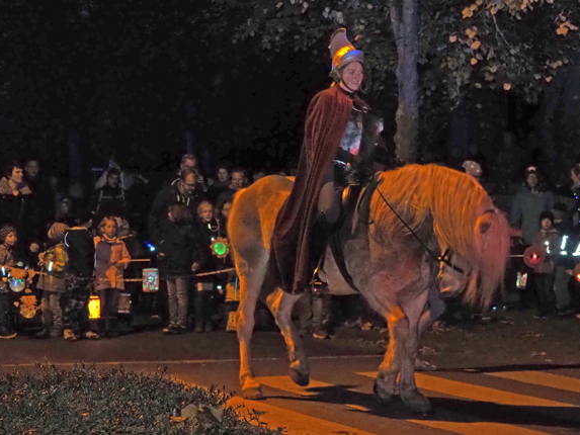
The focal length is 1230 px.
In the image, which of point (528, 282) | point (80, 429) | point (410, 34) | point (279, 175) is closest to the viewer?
point (80, 429)

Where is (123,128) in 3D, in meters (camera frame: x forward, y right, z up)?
(27.65, -3.74, 2.00)

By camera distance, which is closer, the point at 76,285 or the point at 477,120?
the point at 76,285

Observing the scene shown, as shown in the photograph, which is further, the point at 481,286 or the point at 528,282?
the point at 528,282

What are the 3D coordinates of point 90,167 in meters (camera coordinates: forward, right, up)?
(31.08, -5.05, 1.27)

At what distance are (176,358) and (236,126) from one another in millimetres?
15914

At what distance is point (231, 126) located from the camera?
2925 cm

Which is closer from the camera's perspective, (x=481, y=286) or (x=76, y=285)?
(x=481, y=286)

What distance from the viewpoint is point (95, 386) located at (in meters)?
8.99

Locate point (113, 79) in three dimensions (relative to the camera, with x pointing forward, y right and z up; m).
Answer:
(25.56, -3.67, 2.88)

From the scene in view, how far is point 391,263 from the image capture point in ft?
33.1

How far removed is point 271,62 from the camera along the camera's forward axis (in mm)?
27872

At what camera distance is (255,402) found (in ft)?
34.5

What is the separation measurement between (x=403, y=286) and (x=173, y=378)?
2.29 m

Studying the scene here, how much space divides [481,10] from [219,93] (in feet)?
41.1

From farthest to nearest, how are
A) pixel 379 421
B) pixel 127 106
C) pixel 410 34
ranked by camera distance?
pixel 127 106 > pixel 410 34 > pixel 379 421

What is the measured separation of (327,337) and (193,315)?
223cm

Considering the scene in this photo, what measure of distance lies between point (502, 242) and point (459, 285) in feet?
2.13

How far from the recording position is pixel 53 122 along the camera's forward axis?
26.2 meters

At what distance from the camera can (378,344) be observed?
1508 cm

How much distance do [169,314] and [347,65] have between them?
7.14 m

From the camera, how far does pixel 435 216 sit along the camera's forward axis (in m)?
9.80

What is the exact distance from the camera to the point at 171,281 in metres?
16.6
